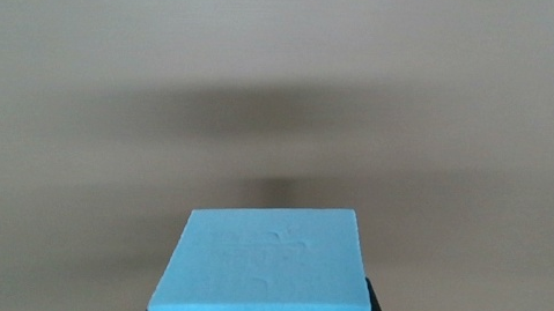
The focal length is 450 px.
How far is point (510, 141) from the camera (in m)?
0.26
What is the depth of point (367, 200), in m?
0.26
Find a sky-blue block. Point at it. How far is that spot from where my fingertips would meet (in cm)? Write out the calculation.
Where the fingertips would meet: pixel (269, 298), depth ≈ 16.4 cm
Sky-blue block: pixel (259, 309), depth ≈ 12.0 cm
Forward = object depth − fingertip depth = 12.0 − 16.4 = -4.4 cm
Right of the fingertips ≈ 0.0 cm
Down from the fingertips ≈ -1.4 cm
Total distance = √(forward² + right² + down²) = √((-4.4)² + 0.0² + (-1.4)²) = 4.6 cm
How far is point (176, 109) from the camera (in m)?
0.24
